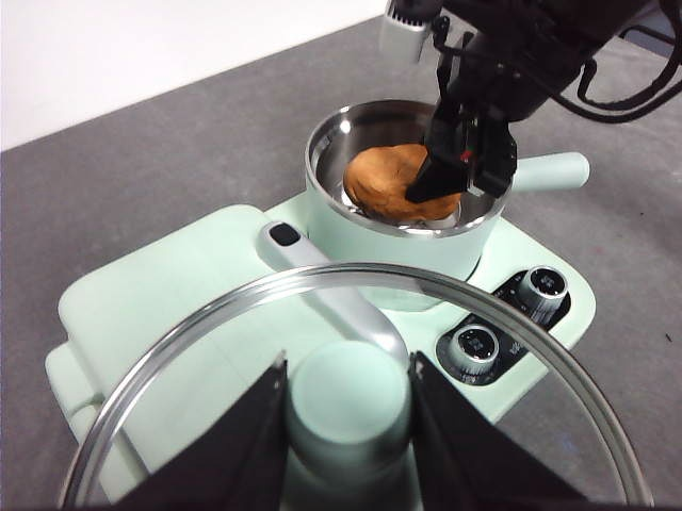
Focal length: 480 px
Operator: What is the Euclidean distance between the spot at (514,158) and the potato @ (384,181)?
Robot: 95 mm
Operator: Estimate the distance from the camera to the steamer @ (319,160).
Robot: 372 mm
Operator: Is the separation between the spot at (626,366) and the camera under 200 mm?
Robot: No
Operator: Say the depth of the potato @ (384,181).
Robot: 370 mm
